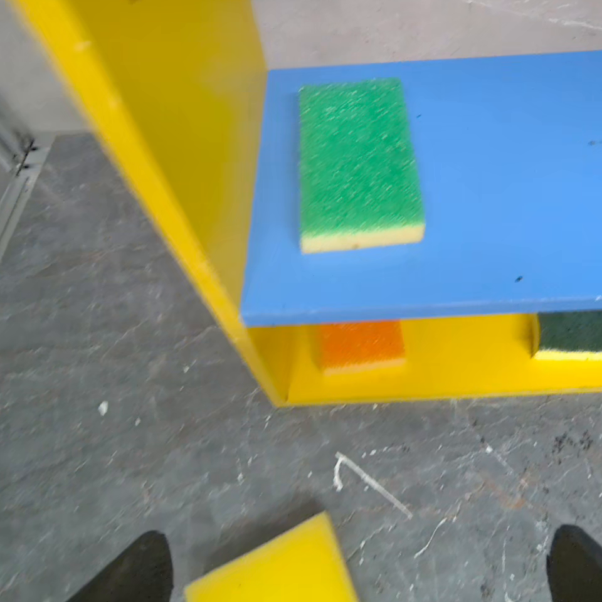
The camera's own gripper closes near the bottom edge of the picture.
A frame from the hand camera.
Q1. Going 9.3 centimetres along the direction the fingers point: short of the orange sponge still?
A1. Yes.

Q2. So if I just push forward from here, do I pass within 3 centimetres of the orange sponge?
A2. No.

